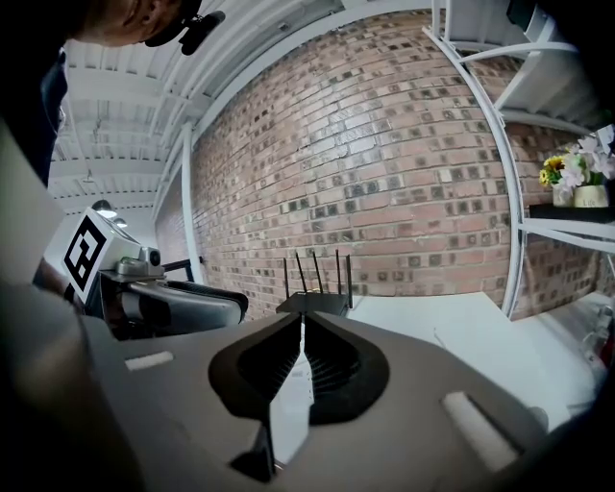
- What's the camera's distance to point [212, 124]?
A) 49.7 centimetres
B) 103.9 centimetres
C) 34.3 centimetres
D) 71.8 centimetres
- B
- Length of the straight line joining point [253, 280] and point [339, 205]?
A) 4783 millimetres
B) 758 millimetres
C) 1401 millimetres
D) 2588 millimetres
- B
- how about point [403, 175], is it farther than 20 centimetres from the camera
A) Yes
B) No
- A
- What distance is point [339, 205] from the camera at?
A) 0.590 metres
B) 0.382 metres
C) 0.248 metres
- A
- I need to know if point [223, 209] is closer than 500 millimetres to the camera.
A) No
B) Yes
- A
